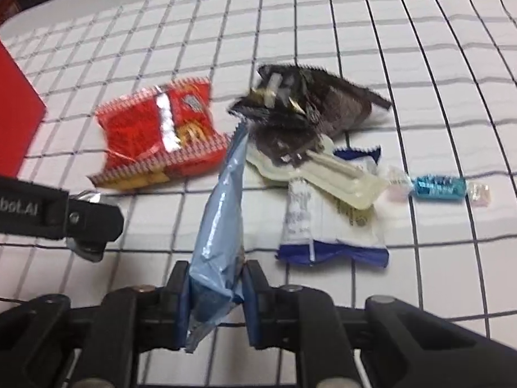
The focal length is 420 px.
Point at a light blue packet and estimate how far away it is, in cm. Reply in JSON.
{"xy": [218, 257], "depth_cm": 13.3}
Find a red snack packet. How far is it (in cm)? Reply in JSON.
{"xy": [162, 136], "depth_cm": 28.8}
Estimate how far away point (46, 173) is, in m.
0.34
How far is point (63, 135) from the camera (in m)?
0.37
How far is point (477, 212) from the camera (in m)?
0.22
